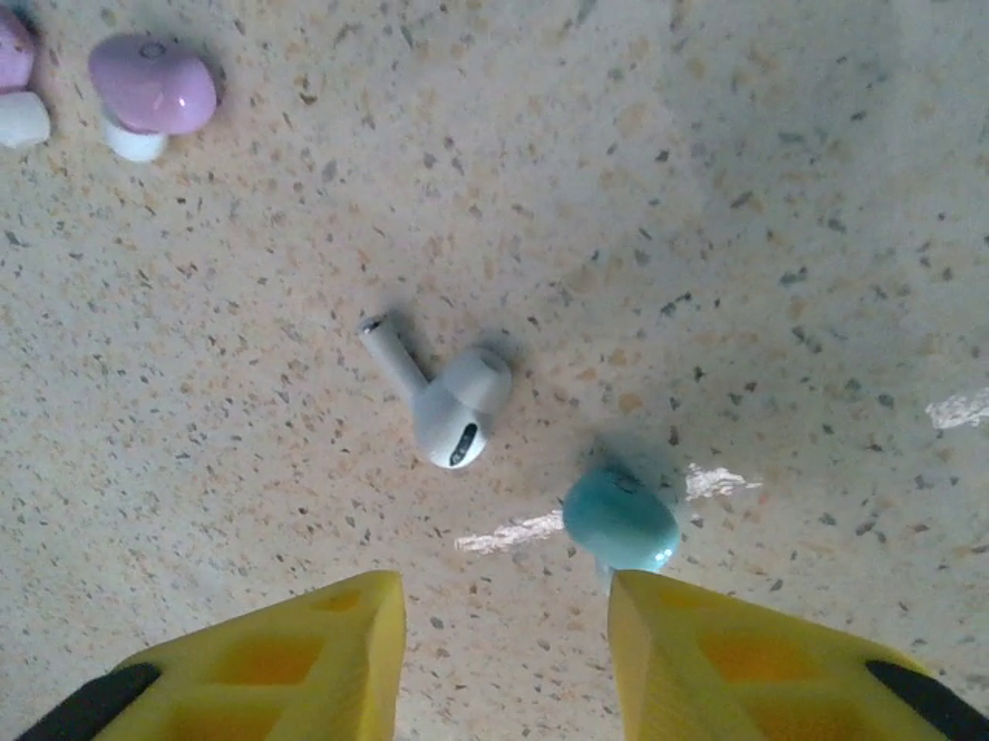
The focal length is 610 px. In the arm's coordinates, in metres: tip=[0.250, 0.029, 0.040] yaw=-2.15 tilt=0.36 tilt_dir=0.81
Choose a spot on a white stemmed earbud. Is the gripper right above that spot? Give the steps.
White stemmed earbud: pixel (441, 400)
Spot straight below the gripper: (561, 489)
Offset right in the image: about -0.022 m
Offset up in the image: about 0.019 m
Image right, in the arm's axes = (cos(yaw), sin(yaw)) = (cos(-2.15), sin(-2.15)) = (-0.547, -0.837)
Image up, in the arm's axes = (-sin(yaw), cos(yaw)) = (0.837, -0.547)
Move = offset right * image right + offset up * image up = -0.022 * (-0.547, -0.837) + 0.019 * (0.837, -0.547) = (0.028, 0.008) m
Goal = tip + move = (0.250, 0.029) + (0.028, 0.008) = (0.278, 0.037) m
Length of the move = sqrt(0.028^2 + 0.008^2) = 0.029 m
Lined up (within 0.02 m)? 0.029 >= 0.02, so no
